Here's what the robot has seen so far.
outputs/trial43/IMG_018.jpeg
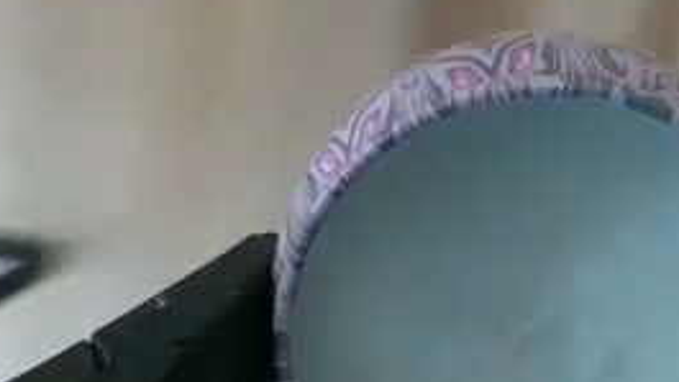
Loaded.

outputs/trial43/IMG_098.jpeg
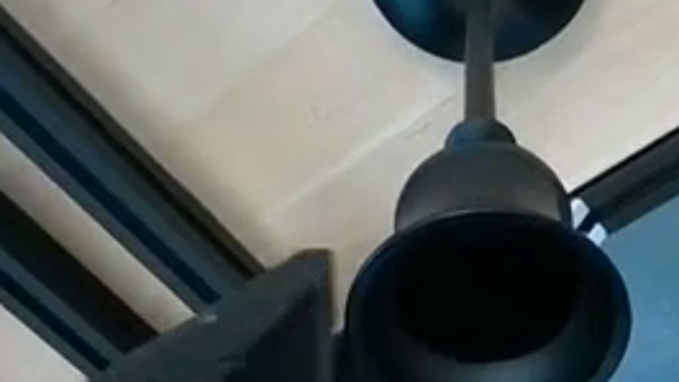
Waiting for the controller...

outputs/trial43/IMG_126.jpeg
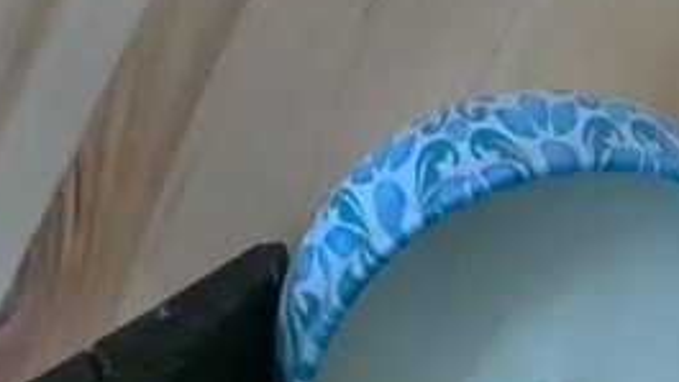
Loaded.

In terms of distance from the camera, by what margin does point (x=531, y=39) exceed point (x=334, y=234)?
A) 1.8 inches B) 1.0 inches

B

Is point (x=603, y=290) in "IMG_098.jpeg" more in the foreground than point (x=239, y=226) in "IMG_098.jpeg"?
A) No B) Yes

B

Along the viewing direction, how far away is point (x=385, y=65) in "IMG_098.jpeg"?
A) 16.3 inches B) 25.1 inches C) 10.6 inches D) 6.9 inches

C

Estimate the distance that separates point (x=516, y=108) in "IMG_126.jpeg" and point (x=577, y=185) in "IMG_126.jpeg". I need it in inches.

0.4 inches.

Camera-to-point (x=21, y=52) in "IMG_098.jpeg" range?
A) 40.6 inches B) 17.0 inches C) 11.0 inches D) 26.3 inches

C

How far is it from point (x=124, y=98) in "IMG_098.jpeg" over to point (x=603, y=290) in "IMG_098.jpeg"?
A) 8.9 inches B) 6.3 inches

A

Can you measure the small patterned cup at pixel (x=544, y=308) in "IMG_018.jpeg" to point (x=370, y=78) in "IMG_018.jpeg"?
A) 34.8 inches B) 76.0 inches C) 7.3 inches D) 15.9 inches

C

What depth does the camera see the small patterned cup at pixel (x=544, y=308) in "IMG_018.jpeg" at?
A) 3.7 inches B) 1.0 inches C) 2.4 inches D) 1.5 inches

A

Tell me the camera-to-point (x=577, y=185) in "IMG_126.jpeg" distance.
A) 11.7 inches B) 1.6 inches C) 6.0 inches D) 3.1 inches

D

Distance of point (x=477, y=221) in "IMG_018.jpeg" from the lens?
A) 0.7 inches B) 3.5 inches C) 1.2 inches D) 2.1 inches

B

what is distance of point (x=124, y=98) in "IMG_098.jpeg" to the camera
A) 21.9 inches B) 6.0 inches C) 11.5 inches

C

